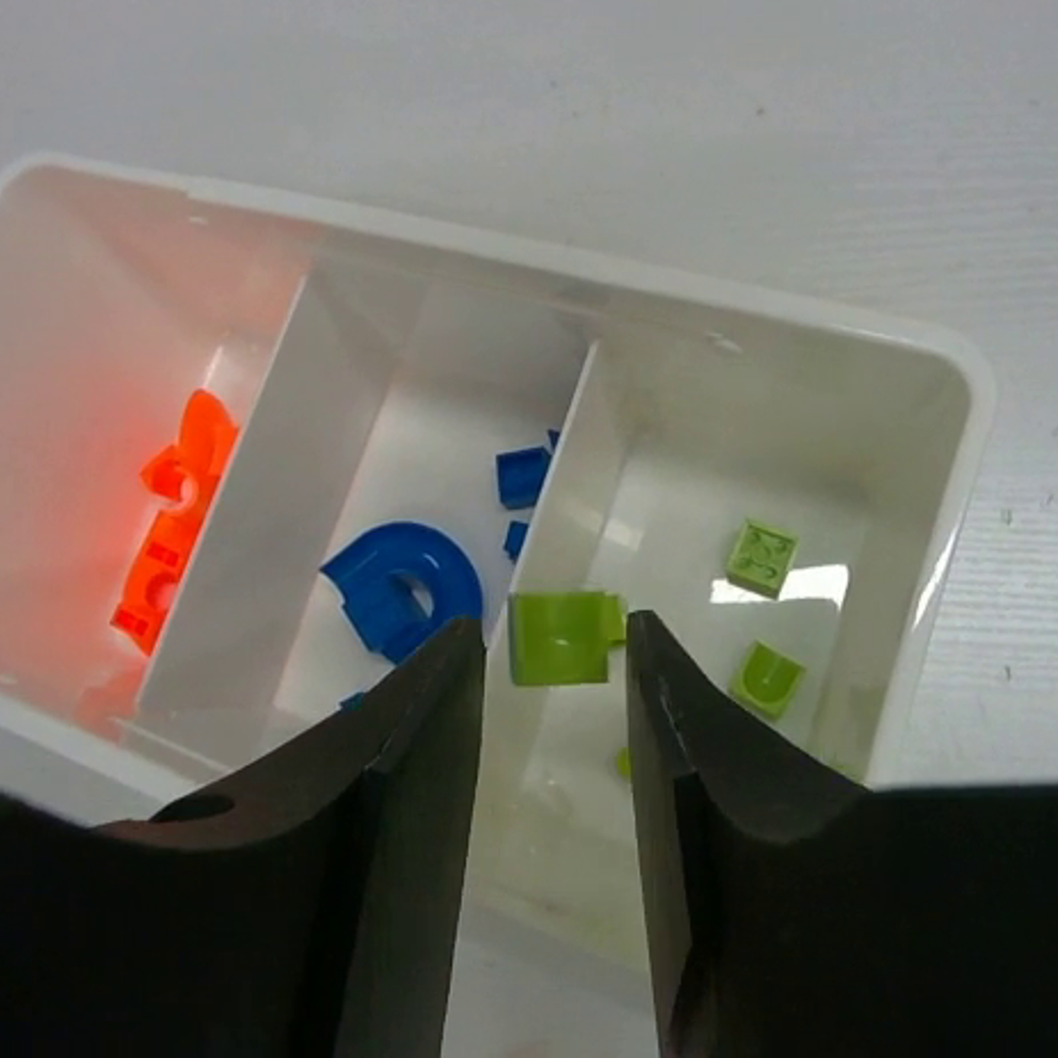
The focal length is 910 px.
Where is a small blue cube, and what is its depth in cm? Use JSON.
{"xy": [522, 469], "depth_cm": 27.8}
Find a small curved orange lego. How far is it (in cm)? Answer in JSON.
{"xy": [161, 556], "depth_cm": 29.6}
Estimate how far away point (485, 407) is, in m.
0.292
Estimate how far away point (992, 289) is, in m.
0.272
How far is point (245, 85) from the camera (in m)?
0.354
